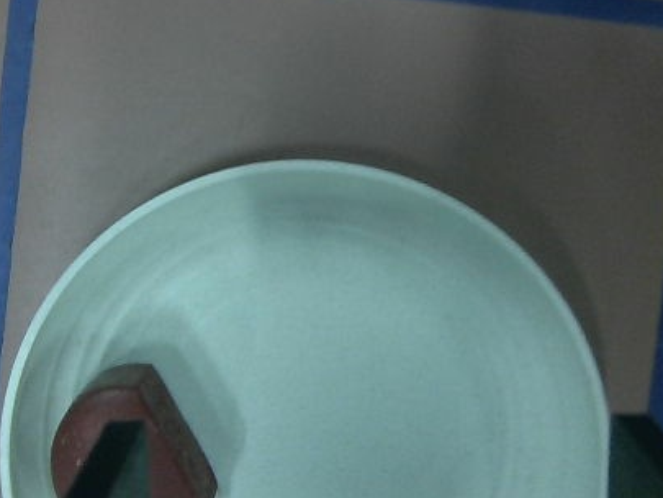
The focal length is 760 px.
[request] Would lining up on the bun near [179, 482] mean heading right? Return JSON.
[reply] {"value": false}
